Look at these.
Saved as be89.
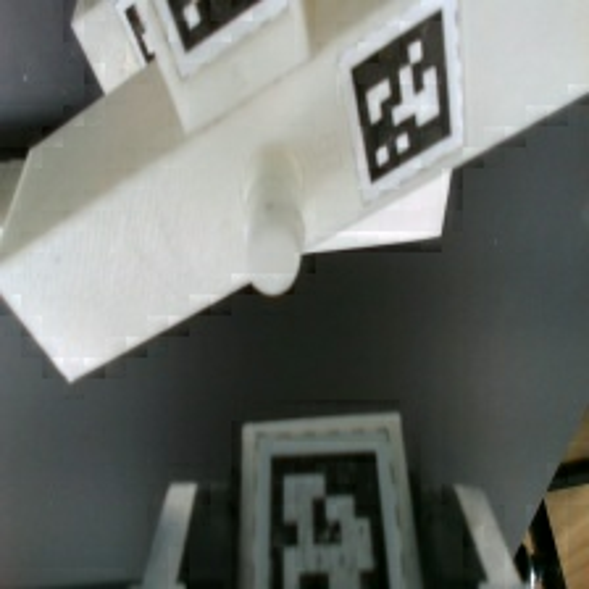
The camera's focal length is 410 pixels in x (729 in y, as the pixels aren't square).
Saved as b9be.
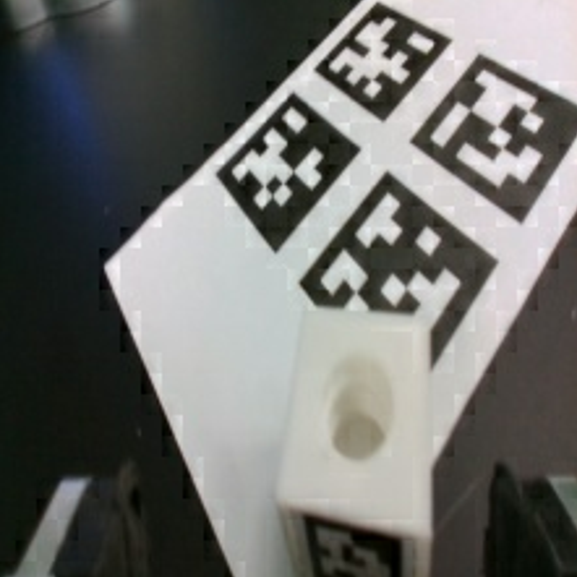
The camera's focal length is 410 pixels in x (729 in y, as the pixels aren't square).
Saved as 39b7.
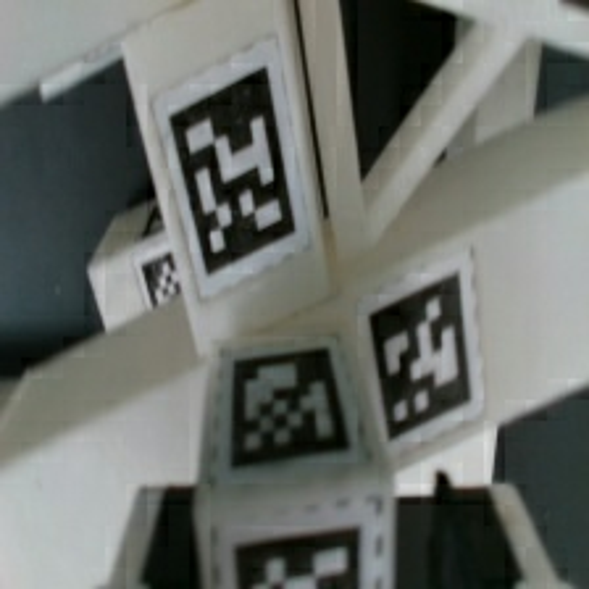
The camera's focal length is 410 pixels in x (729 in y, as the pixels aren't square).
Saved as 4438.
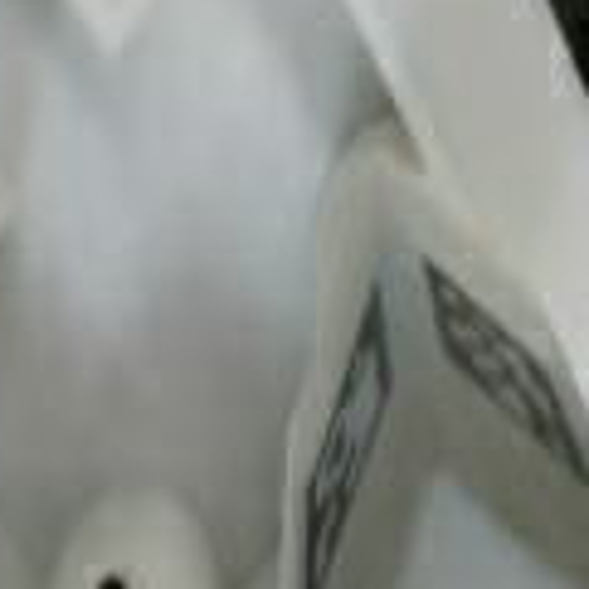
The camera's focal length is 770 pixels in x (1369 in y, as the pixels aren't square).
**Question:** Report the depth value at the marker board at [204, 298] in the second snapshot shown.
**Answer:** 15.8 cm

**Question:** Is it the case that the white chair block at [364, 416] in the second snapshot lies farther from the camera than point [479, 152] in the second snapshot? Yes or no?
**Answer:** no

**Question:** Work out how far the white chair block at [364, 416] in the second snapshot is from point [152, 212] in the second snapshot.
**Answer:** 12.7 cm

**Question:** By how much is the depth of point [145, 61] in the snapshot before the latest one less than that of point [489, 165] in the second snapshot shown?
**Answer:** 7.5 cm

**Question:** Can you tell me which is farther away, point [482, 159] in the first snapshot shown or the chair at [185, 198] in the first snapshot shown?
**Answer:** point [482, 159] in the first snapshot shown

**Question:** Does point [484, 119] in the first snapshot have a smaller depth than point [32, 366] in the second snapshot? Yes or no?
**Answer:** yes

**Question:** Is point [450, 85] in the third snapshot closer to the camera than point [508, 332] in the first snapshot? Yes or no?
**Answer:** yes

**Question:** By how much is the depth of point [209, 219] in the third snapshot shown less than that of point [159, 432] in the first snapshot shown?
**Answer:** 24.6 cm

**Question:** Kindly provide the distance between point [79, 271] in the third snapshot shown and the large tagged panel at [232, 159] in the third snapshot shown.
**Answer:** 14.2 cm

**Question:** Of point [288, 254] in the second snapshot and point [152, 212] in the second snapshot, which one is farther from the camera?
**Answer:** point [152, 212] in the second snapshot

